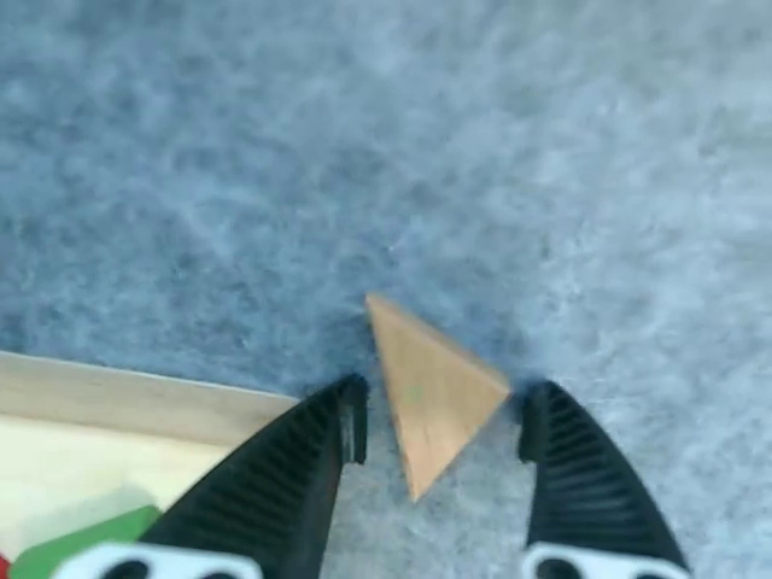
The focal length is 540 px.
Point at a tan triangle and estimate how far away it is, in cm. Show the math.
Position in the image: (443, 391)
Endpoints: (389, 397), (500, 372)
Size in pixels = √((500 − 389)² + (397 − 372)²) = 114 px
Real size ≈ 2.3 cm
Distance = focal length × real size ÷ size in pixels = 540 × 2.3 ÷ 114 = 10.9 cm
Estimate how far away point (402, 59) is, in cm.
9.7
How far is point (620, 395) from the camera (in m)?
0.117
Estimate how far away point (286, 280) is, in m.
0.110
